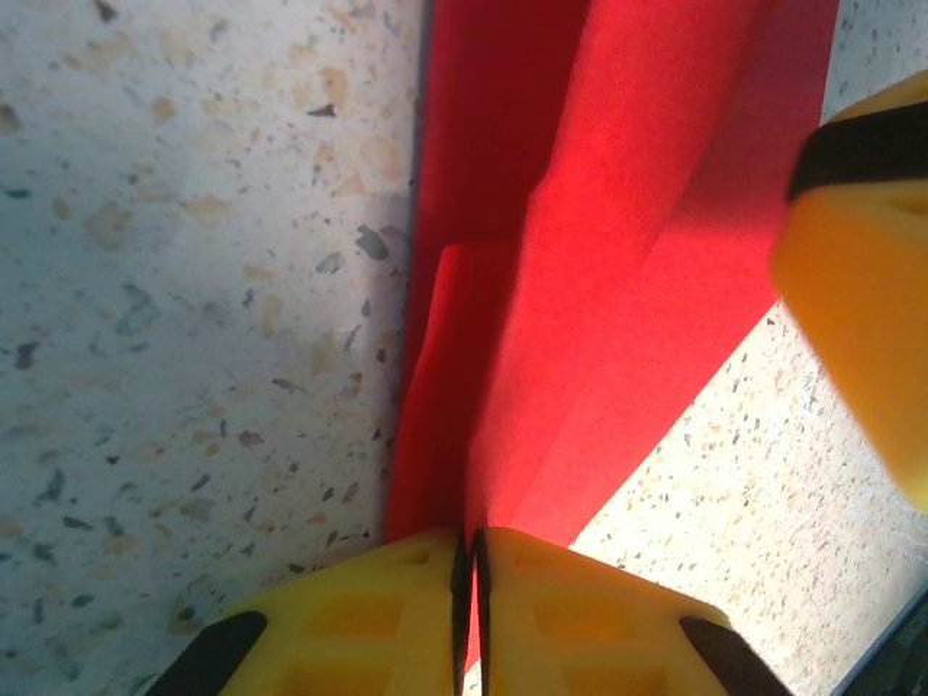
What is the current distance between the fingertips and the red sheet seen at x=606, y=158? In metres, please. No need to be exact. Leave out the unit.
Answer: 0.07
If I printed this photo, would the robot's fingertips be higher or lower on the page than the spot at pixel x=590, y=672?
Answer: higher
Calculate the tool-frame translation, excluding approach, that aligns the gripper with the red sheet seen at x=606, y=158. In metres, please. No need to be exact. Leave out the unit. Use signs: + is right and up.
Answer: 0.02, 0.06
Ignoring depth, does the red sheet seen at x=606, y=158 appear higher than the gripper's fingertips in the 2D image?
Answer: yes
